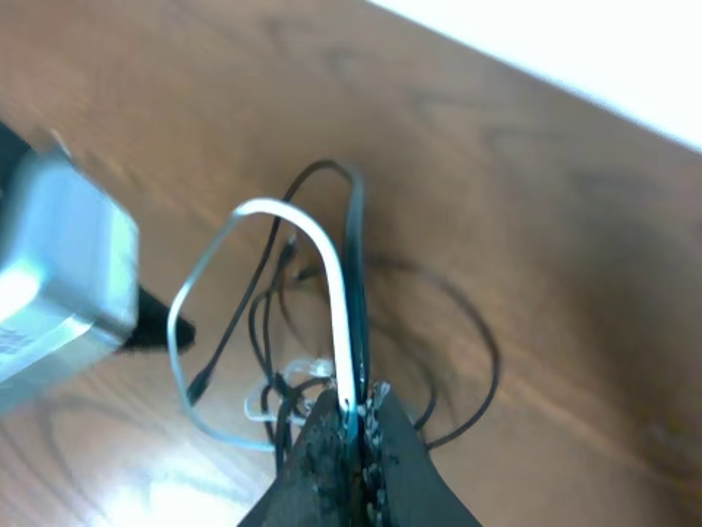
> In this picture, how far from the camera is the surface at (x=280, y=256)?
47cm
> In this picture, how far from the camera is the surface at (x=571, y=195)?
50cm
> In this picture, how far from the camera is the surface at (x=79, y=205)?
10cm
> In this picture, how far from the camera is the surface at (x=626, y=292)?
47cm
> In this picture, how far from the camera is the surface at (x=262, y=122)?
52cm
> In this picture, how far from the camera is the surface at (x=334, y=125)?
52cm
